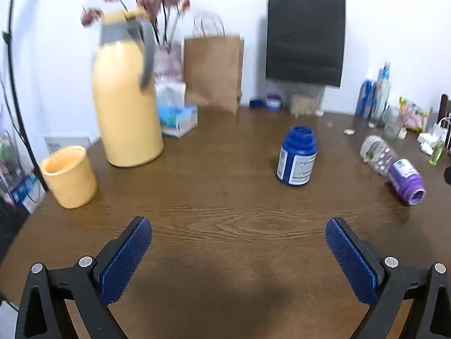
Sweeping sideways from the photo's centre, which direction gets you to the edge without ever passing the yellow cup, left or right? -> Right.
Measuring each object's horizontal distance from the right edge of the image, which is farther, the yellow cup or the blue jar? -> The yellow cup.
